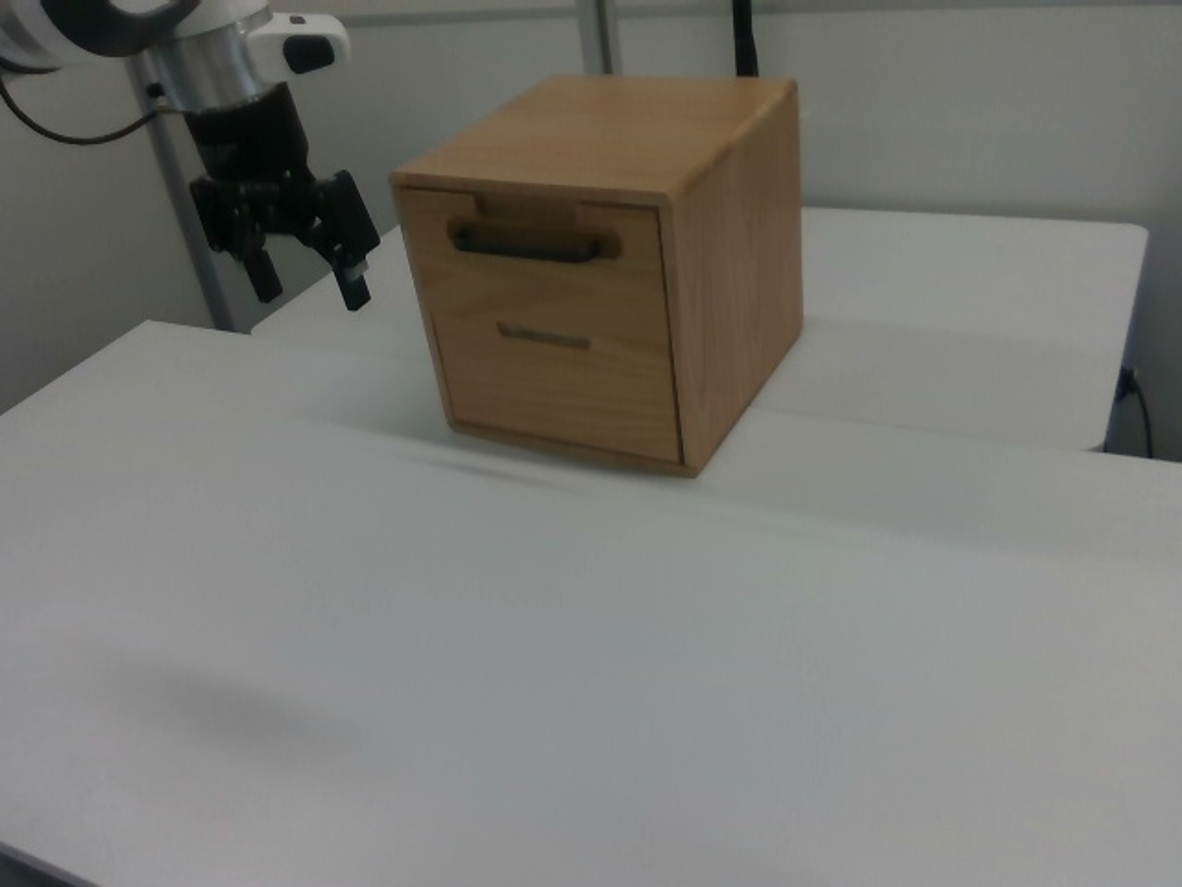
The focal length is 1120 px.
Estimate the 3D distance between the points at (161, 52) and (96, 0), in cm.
9.9
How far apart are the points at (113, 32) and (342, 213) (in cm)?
19.2
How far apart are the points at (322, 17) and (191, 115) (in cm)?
11.5
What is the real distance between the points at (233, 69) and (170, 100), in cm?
5.4
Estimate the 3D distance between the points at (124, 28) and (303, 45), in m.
0.131
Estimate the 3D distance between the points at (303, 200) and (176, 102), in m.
0.103
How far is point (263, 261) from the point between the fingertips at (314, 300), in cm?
5.3
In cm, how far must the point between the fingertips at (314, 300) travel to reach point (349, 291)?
5.3
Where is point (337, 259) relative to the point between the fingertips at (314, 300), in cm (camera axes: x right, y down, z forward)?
3.1, -2.2, -6.0
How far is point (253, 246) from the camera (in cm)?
87.3
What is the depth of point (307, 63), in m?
0.754
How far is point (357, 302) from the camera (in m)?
0.841
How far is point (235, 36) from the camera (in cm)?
72.6
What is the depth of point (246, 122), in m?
0.757
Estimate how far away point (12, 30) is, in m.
0.640
